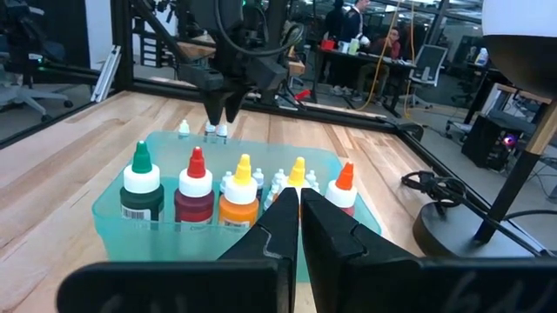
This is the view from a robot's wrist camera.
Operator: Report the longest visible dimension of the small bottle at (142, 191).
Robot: Roughly 61 mm.
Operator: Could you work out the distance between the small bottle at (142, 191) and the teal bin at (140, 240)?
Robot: Straight line: 39 mm.
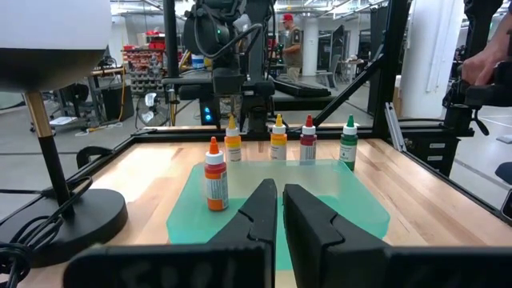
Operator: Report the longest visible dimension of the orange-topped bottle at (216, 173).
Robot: Roughly 127 mm.
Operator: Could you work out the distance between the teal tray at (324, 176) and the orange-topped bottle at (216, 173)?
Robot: Straight line: 210 mm.
